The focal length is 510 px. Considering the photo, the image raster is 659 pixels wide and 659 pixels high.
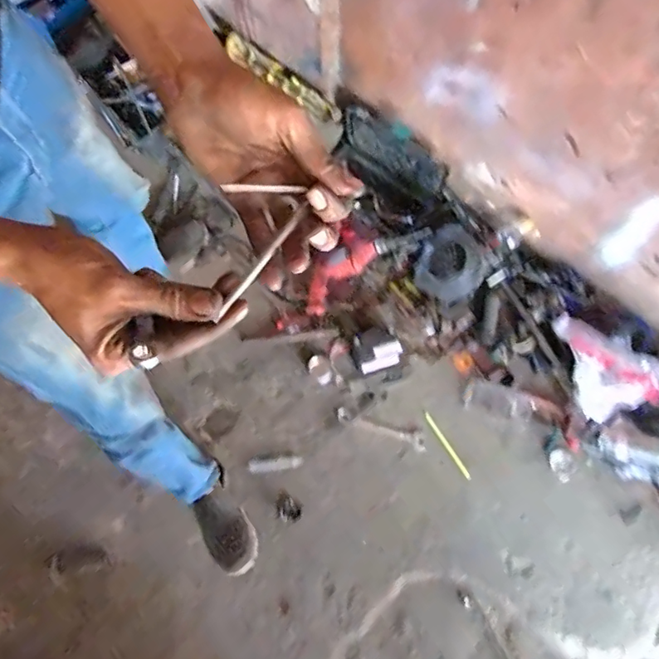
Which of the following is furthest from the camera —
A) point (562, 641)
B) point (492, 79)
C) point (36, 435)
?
point (36, 435)

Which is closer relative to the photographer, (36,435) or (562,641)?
(562,641)

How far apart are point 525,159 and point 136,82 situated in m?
1.075

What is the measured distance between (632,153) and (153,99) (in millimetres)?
1210

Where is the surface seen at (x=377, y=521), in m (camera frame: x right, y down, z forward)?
(0.112, 0.452, 1.209)

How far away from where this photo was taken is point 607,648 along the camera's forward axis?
1.113 m

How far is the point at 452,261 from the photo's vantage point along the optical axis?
1282mm

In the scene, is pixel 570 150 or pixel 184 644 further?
pixel 184 644

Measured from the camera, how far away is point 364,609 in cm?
113.9

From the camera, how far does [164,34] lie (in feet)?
1.079

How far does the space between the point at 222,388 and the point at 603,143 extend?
100.6 cm

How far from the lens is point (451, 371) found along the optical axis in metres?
1.309

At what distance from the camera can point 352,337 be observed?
1.277 metres

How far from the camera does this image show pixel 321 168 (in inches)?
13.41

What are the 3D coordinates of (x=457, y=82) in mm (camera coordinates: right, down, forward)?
(265, -510, 1062)

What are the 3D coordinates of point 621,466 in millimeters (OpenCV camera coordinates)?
(673, 315, 1185)

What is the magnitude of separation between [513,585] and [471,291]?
68.9 cm

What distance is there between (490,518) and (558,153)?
0.816 m

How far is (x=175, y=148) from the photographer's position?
1452mm

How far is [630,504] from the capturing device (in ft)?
3.853

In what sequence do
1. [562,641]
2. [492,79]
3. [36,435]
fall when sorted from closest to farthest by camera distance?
1. [492,79]
2. [562,641]
3. [36,435]
